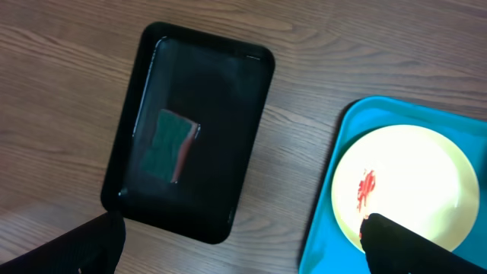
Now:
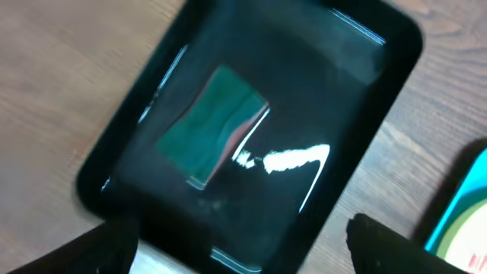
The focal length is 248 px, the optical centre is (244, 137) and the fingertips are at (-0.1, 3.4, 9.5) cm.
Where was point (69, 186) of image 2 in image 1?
[99, 203]
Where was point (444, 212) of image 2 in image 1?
[331, 158]
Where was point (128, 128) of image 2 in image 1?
[123, 160]
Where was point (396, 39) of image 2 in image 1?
[265, 58]
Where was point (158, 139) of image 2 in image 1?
[139, 162]
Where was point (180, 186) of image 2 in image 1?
[163, 186]
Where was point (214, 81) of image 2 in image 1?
[159, 120]
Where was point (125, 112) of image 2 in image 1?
[116, 152]
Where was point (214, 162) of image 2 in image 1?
[173, 168]
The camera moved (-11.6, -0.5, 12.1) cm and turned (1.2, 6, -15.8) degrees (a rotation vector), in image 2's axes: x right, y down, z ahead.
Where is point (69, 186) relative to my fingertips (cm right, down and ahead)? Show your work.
Same point in image 1: (99, 203)
Lens distortion: small
With the camera's turn undone = (99, 203) rotated by (-1.2, -6, 15.8) degrees = (47, 165)
Shift in x = 47 - 69 = -22 px
Pixels from centre = 47 - 244 = -197 px
Depth = (focal length * move right - pixels from centre * move ahead) / shift = (248 * (-11.6) - (-197) * 12.1) / (-22) = (-2876.8 - (-2383.7)) / (-22) = -493.1 / (-22) = 22.4 cm
Right of the camera ~ -16.0 cm
Down from the camera ~ 4.4 cm
Offset = (right, down, depth) - fingertips = (-16.0, 4.4, 22.4) - (-0.1, 3.4, 9.5) = (-15.9, 1.0, 12.9) cm
Would the fingertips close on that exact spot? no
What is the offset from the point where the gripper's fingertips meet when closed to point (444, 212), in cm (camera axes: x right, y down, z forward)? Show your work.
Same point in image 1: (331, 158)
Lens distortion: small
With the camera's turn undone = (331, 158) rotated by (-1.2, -6, 15.8) degrees = (294, 181)
Shift in x = 294 - 444 = -150 px
Pixels from centre = 294 - 244 = 50 px
Depth = (focal length * move right - pixels from centre * move ahead) / shift = (248 * (-11.6) - 50 * 12.1) / (-150) = (-2876.8 - 605) / (-150) = -3481.8 / (-150) = 23.2 cm
Right of the camera ~ 19.0 cm
Down from the camera ~ 7.1 cm
Offset = (right, down, depth) - fingertips = (19.0, 7.1, 23.2) - (-0.1, 3.4, 9.5) = (19.1, 3.7, 13.7) cm
Would the fingertips close on that exact spot? no
